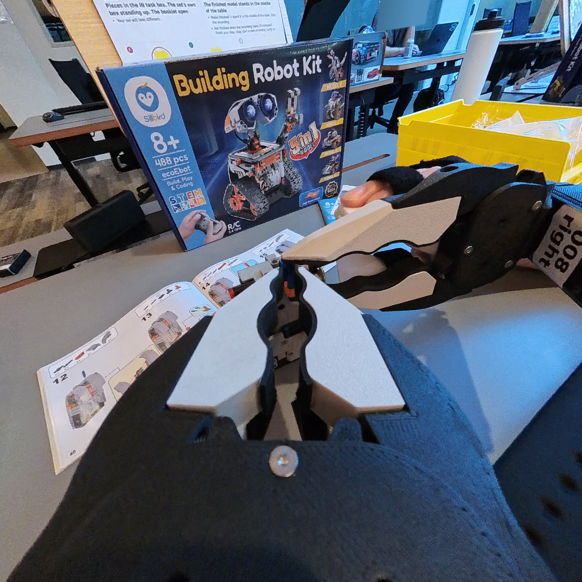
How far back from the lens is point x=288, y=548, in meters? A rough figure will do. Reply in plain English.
Point x=288, y=548 is at a depth of 0.04 meters.

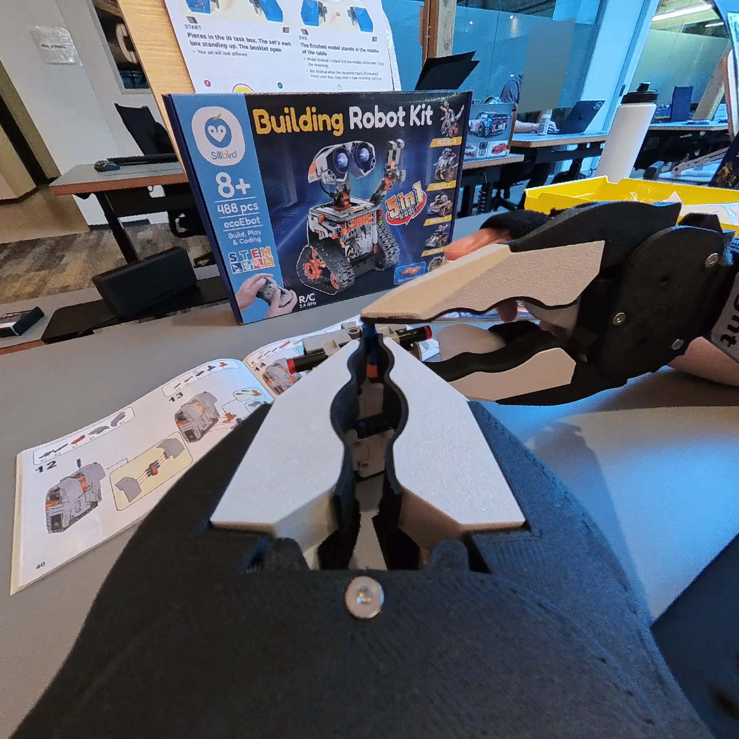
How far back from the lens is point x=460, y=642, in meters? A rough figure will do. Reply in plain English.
Point x=460, y=642 is at a depth of 0.05 meters.

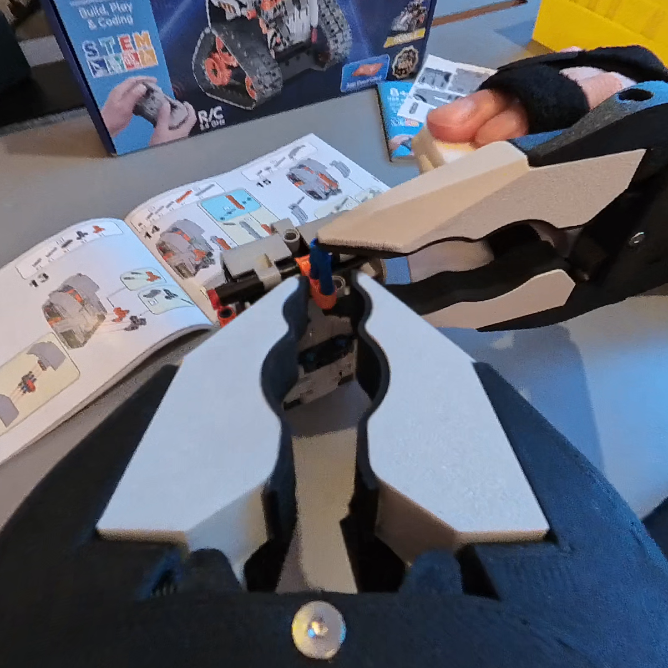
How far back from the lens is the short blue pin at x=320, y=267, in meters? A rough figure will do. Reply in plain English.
The short blue pin at x=320, y=267 is at a depth of 0.15 meters.

